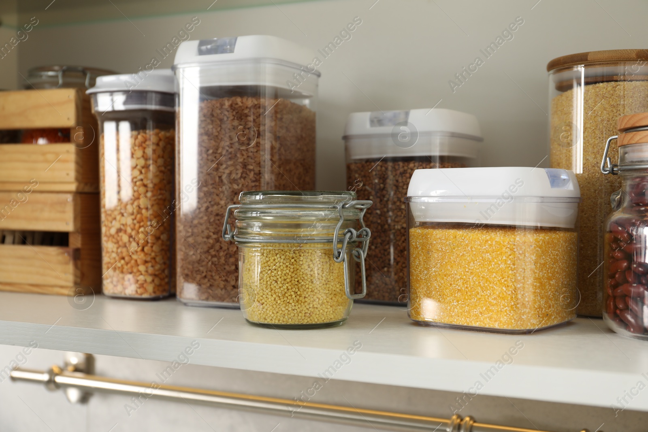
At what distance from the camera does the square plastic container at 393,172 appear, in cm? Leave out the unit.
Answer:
65.7
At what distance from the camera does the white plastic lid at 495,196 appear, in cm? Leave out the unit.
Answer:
55.2
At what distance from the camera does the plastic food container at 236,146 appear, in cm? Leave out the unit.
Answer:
64.2
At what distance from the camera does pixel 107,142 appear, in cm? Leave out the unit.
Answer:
70.0
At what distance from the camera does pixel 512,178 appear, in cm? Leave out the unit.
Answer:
54.9
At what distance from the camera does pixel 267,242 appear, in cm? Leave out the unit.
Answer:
57.7
